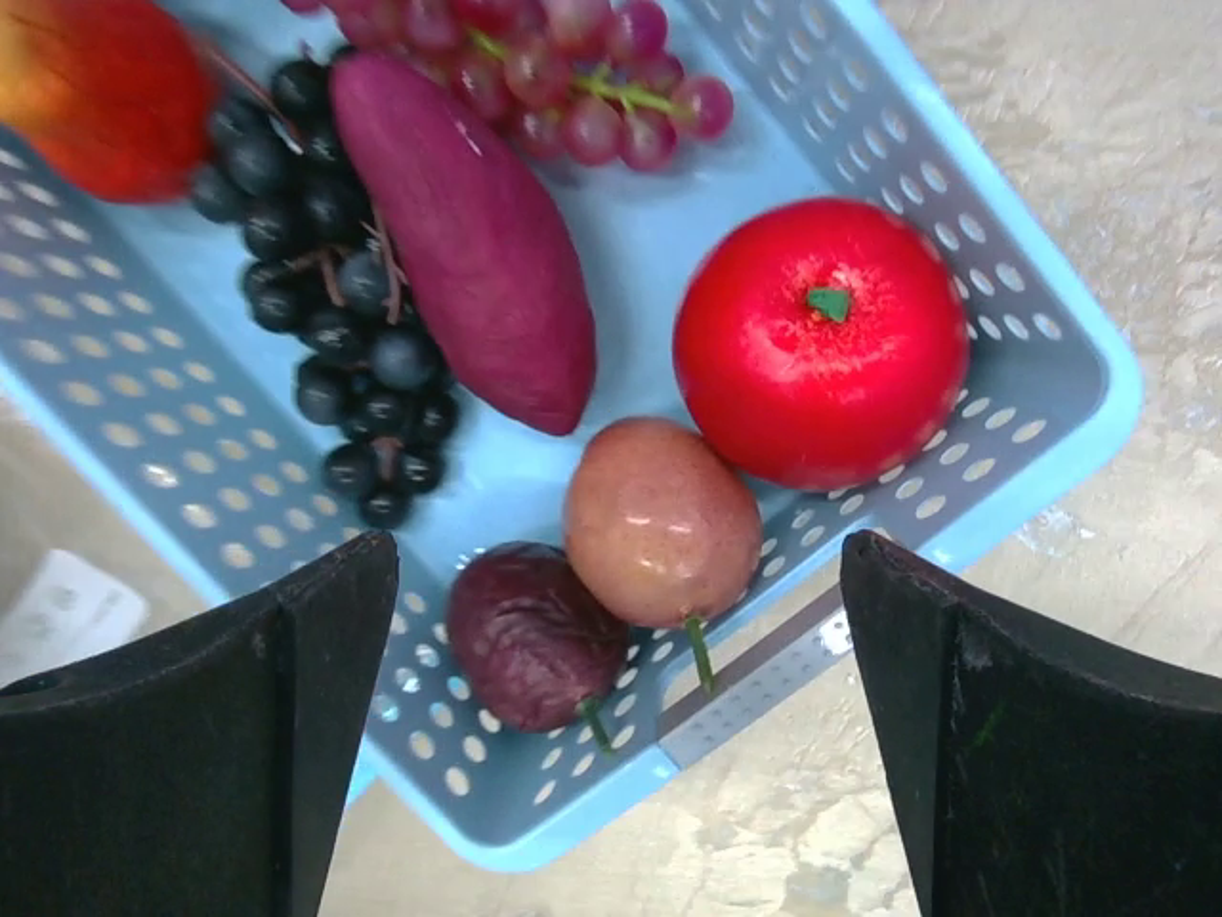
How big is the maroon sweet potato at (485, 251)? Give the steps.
Physical size: about 11.0 cm
Edges: (398, 58), (566, 432)
Size in pixels = sqrt((566 - 398)^2 + (432 - 58)^2) = 410 px
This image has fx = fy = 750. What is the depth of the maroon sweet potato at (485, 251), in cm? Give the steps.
Distance from the camera = focal length * physical size / size in pixels = 750 * 11.0 / 410 = 20.1 cm
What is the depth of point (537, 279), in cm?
20.6
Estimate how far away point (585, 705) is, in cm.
21.5
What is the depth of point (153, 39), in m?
0.206
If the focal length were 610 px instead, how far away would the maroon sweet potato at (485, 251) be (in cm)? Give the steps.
Distance from the camera = focal length * physical size / size in pixels = 610 * 11.0 / 410 = 16.4 cm
